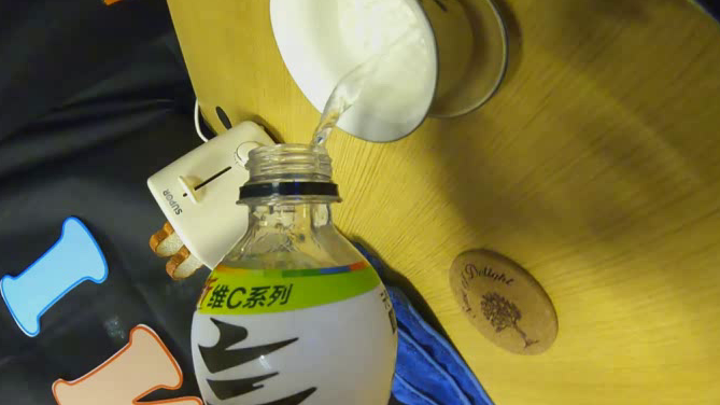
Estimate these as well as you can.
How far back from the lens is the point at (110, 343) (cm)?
about 41 centimetres

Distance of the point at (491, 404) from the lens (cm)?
about 26 centimetres

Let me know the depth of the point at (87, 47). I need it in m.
about 0.49 metres

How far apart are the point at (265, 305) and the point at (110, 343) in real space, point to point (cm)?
about 55 centimetres

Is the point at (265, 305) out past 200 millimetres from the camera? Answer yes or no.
no

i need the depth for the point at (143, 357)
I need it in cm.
about 41 centimetres

